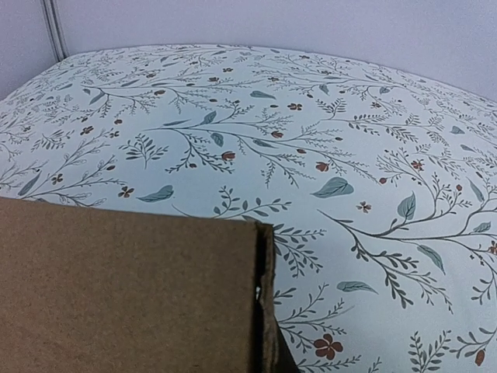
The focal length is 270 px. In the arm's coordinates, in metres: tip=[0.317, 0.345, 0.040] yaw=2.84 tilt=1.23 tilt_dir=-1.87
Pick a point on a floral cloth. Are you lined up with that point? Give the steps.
Floral cloth: at (366, 161)
Spot straight below the gripper: (253, 339)
Gap right in the picture ~ 0.102 m
Gap up in the picture ~ 0.136 m
Picture right, in the arm's axes = (cos(yaw), sin(yaw)) = (cos(2.84), sin(2.84)) = (-0.955, 0.297)
Picture up, in the arm's axes = (-sin(yaw), cos(yaw)) = (-0.297, -0.955)
Move = gap right * picture right + gap up * picture up = 0.102 * (-0.955, 0.297) + 0.136 * (-0.297, -0.955) = (-0.138, -0.100) m
Target = tip + move = (0.317, 0.345) + (-0.138, -0.100) = (0.179, 0.245) m
Distance to move = sqrt((-0.138)**2 + (-0.100)**2) = 0.170 m
Lined up (within 0.02 m)? 0.170 >= 0.02, so no
